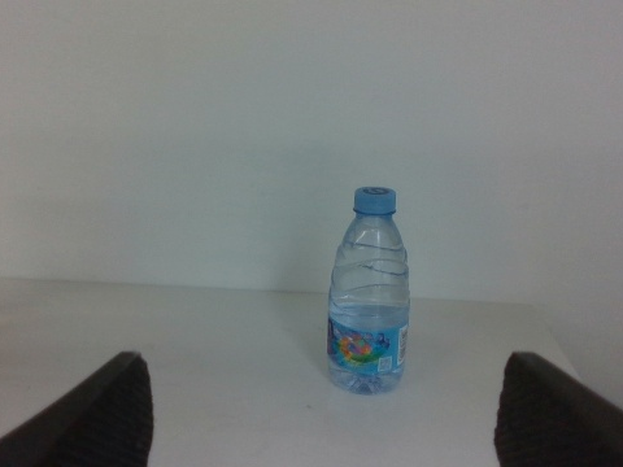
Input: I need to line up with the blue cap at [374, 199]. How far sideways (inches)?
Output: Roughly 1.9 in to the right for the blue cap at [374, 199].
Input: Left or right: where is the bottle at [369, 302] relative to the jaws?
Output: right
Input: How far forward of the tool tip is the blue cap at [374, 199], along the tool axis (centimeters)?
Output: 32.1 cm in the pointing direction.
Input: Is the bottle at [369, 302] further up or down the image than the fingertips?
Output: The bottle at [369, 302] is further up in the image.
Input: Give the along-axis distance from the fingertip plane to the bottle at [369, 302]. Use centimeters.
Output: The bottle at [369, 302]: 31.2 cm.
